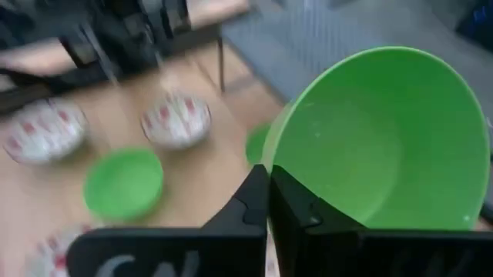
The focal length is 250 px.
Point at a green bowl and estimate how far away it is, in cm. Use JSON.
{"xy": [124, 181], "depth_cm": 42.5}
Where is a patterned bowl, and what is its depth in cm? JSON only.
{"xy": [175, 122], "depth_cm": 49.1}
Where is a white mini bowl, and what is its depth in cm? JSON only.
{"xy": [48, 128], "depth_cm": 45.7}
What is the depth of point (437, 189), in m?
0.154
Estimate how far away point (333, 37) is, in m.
0.434
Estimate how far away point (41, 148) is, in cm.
44.0
